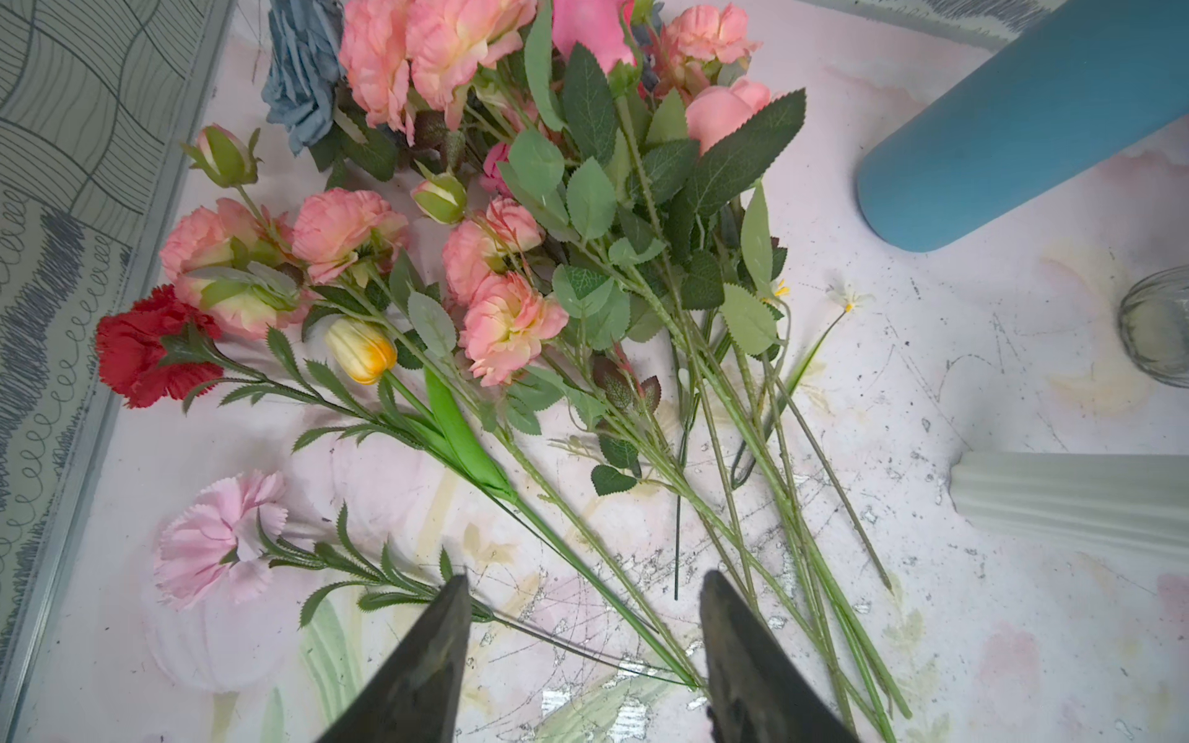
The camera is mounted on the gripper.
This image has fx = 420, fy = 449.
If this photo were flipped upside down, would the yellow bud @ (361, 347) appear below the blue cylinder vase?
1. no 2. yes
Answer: 1
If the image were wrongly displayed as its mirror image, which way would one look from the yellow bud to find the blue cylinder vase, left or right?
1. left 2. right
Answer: 1
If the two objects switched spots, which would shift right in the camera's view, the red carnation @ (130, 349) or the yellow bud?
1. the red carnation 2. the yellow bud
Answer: 1
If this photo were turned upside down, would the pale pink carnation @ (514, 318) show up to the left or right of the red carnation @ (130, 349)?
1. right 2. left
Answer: 2
